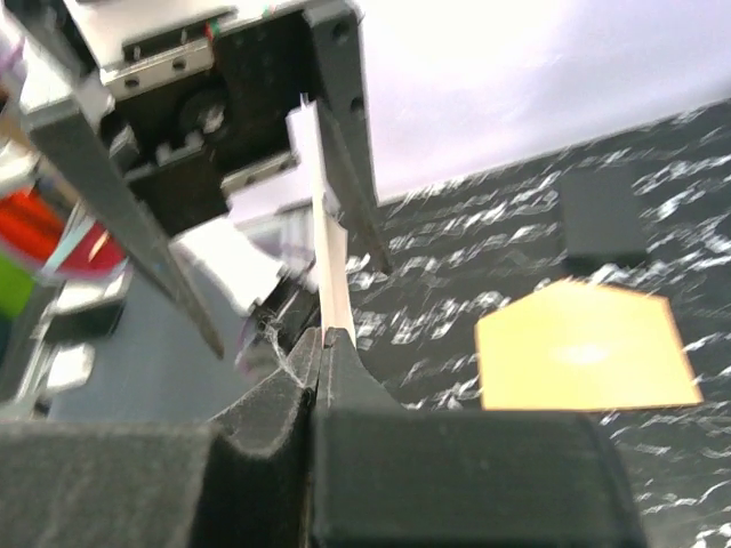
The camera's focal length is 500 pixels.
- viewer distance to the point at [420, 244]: 77 cm
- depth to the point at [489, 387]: 59 cm
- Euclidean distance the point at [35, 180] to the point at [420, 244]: 95 cm
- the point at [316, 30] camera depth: 20 cm
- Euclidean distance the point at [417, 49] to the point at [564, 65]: 23 cm
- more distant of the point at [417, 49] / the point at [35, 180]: The point at [35, 180]
